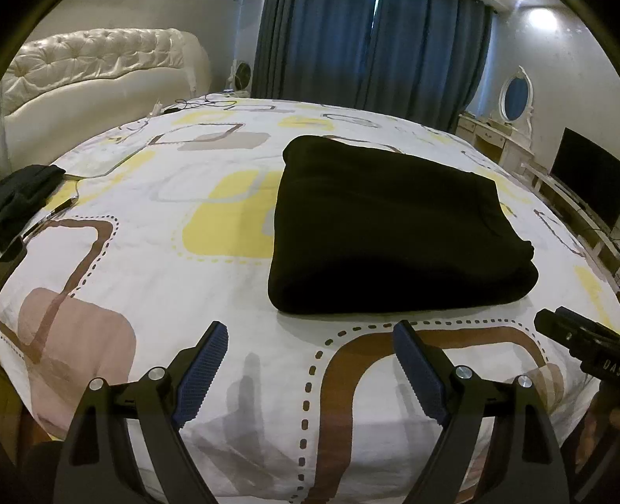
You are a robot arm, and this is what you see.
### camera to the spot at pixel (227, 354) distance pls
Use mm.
Approximately 138 mm.

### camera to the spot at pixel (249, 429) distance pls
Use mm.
Approximately 103 mm.

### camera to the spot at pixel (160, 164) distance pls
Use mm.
Approximately 379 mm.

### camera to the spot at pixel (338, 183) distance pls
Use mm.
Approximately 214 mm.

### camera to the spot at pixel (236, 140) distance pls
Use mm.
Approximately 509 mm.

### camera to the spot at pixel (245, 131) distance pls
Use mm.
Approximately 585 mm.

